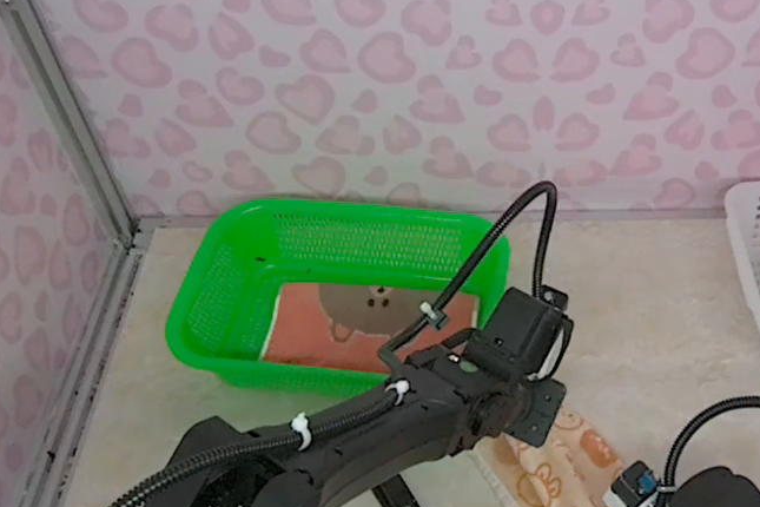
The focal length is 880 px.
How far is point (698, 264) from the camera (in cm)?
119.6
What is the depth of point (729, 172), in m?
1.22
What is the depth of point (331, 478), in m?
0.53
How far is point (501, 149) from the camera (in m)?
1.19
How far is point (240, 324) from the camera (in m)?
1.11
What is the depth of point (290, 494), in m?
0.50
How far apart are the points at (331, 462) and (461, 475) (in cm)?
45.2
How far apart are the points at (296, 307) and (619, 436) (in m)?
0.43
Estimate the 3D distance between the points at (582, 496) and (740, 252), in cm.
36.4
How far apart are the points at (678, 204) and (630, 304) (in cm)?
20.9
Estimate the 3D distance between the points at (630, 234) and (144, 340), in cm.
65.9
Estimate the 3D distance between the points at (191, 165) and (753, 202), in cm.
75.1
